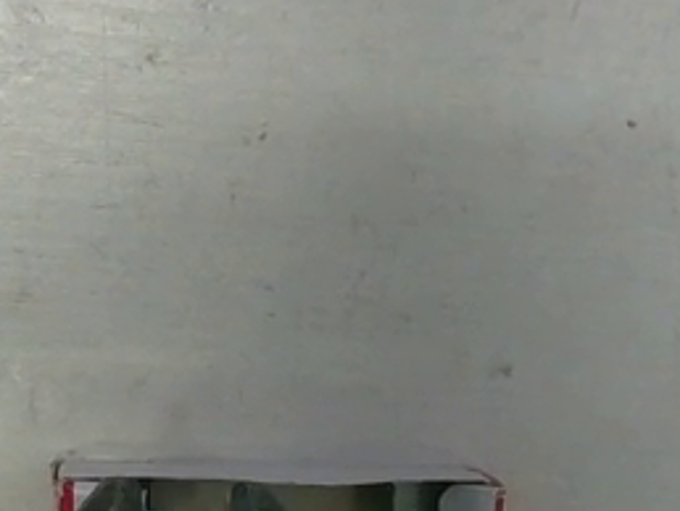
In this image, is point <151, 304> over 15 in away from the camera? no
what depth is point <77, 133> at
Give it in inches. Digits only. 5.9
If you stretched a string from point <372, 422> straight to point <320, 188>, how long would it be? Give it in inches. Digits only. 1.5
